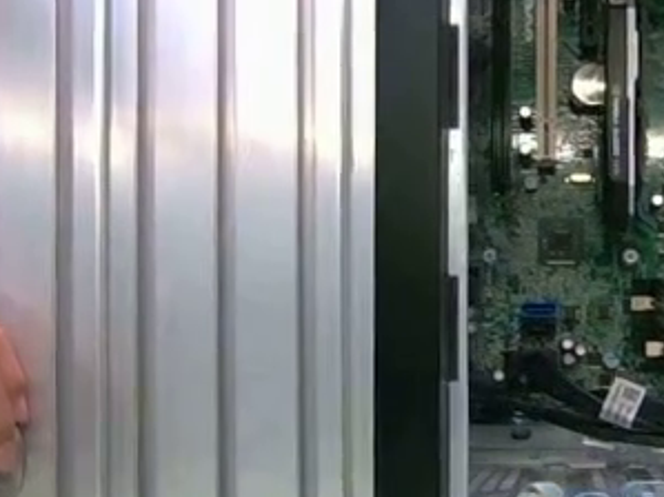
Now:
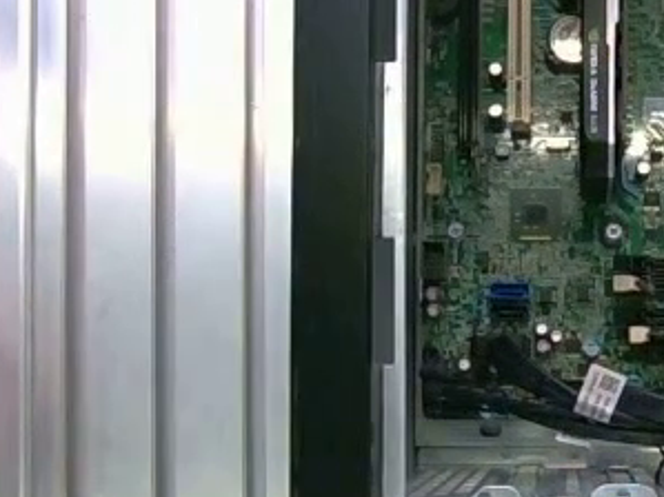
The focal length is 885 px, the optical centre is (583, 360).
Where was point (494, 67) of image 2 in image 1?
[524, 110]
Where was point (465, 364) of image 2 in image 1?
[499, 376]
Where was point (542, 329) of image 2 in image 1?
[568, 344]
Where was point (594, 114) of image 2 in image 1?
[616, 158]
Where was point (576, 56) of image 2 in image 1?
[597, 100]
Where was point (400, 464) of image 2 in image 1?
[464, 463]
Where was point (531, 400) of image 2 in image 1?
[562, 408]
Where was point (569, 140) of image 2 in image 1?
[591, 175]
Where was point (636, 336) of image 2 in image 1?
[651, 350]
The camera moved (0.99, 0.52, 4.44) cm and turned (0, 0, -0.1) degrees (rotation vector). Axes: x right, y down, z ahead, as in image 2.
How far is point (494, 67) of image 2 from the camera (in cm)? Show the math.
Match in image 1: (524, 110)
Lens distortion: small
Corrected for the turn = (524, 110) rotated by (0, 0, 0.1) degrees = (524, 110)
Disparity in y = 110 - 67 = 43 px
Pixels from centre = 110 - 360 = -250 px
Depth = (focal length * move down - pixels from centre * move ahead) / disparity = (885 * 0.52 - (-250) * 4.44) / 43 = (460.2 - (-1110)) / 43 = 1570.2 / 43 = 36.5 cm
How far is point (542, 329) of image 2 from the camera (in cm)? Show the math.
Match in image 1: (568, 344)
Lens distortion: small
Corrected for the turn = (568, 344) rotated by (0, 0, 0.1) degrees = (568, 344)
Disparity in x = 568 - 542 = 26 px
Pixels from centre = 568 - 583 = -15 px
Depth = (focal length * move right - pixels from centre * move ahead) / disparity = (885 * 0.99 - (-15) * 4.44) / 26 = (876.15 - (-66.6)) / 26 = 942.75 / 26 = 36.3 cm
